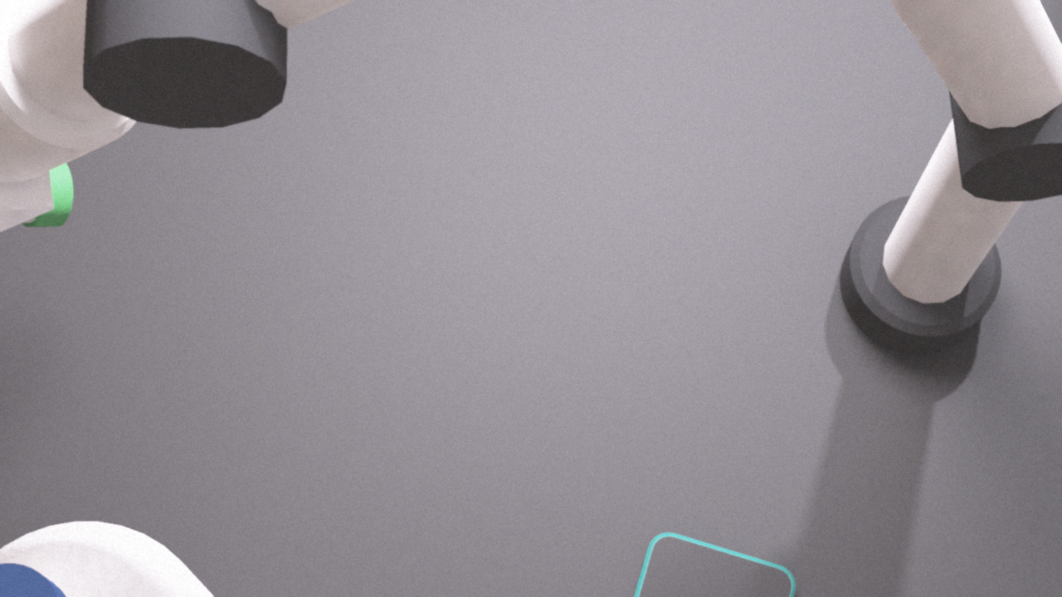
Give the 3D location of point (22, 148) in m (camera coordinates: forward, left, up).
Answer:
(0.522, 0.153, 0.045)

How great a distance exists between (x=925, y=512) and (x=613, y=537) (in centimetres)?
14.4

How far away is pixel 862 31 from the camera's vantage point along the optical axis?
0.880 meters

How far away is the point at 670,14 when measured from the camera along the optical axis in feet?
2.896

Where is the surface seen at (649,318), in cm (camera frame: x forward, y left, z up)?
(82.7, -5.6, -1.0)

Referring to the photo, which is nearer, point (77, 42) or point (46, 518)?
point (77, 42)

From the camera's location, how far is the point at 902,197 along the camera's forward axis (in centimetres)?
81.5

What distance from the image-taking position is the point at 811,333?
2.705ft

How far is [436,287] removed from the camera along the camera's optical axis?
831 millimetres

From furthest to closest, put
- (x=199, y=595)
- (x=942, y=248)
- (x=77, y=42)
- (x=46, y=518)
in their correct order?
1. (x=46, y=518)
2. (x=942, y=248)
3. (x=199, y=595)
4. (x=77, y=42)

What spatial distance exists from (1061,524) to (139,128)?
0.479 meters

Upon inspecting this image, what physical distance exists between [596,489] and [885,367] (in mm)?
150

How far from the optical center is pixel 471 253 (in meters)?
0.838

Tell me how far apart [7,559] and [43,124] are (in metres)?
0.133

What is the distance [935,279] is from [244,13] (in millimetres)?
412

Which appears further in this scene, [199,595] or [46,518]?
[46,518]

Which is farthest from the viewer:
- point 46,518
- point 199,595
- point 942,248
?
point 46,518

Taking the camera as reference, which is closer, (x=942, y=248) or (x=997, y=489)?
(x=942, y=248)

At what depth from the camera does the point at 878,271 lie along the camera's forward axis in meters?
0.798

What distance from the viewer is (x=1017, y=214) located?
0.846 m

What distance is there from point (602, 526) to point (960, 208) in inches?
8.65

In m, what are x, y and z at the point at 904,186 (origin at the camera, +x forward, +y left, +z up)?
(0.851, -0.183, 0.055)

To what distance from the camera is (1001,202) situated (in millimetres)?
684
